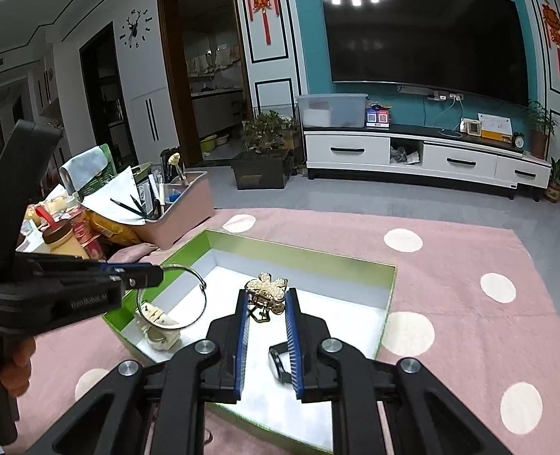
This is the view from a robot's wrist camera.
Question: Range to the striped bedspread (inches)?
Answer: Can't see any striped bedspread

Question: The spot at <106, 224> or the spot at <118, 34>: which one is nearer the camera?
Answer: spot at <106, 224>

